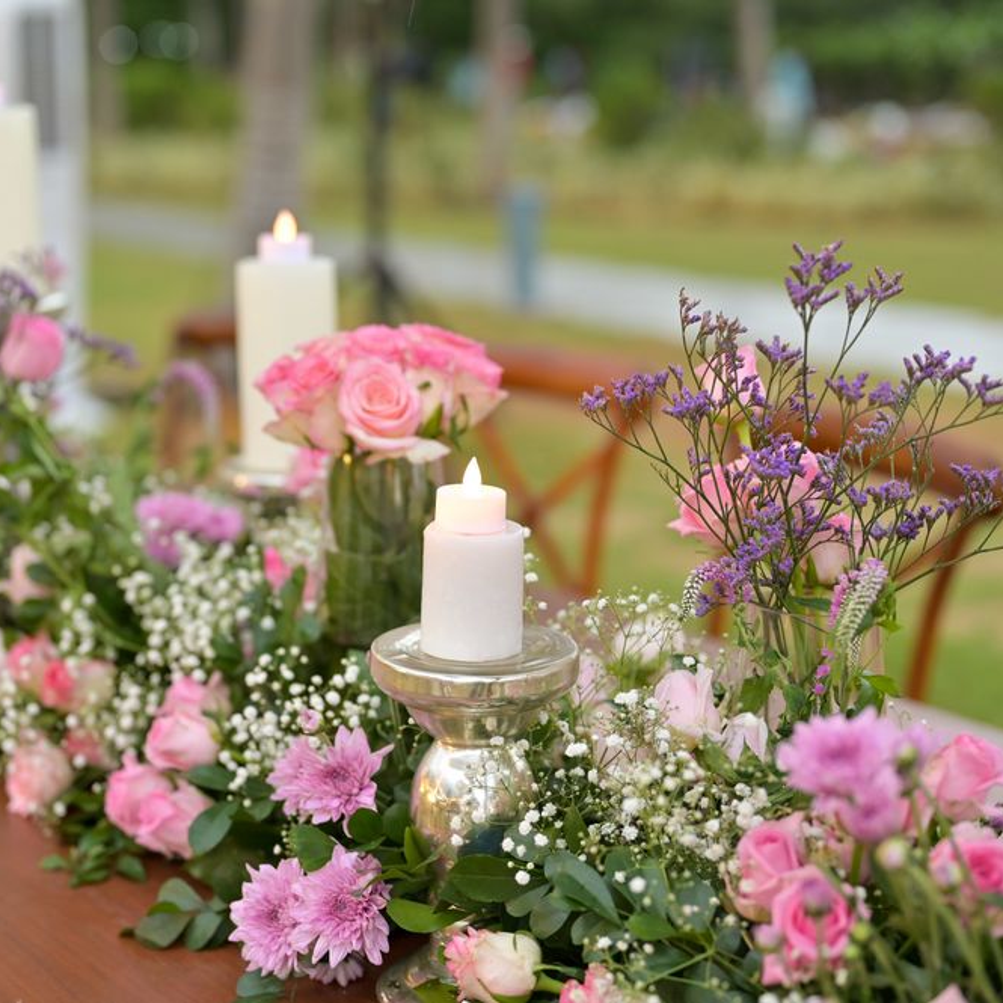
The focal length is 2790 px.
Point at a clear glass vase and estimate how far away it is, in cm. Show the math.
Location: (374, 545)
Opposite edges: (359, 646), (388, 460)
Apparent size = sqrt((388 - 359)^2 + (646 - 460)^2) = 188 px
Physical size: about 11.8 cm
Distance = focal length * physical size / apparent size = 2790 * 11.8 / 188 = 175.1 cm
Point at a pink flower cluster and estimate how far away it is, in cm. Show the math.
Location: (383, 391)
Opposite edges: (269, 400), (498, 382)
Apparent size = sqrt((498 - 269)^2 + (400 - 382)^2) = 230 px
Physical size: about 14.1 cm
Distance = focal length * physical size / apparent size = 2790 * 14.1 / 230 = 171.0 cm
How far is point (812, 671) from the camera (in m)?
1.537
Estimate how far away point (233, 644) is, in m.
1.772
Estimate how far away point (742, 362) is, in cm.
154.0
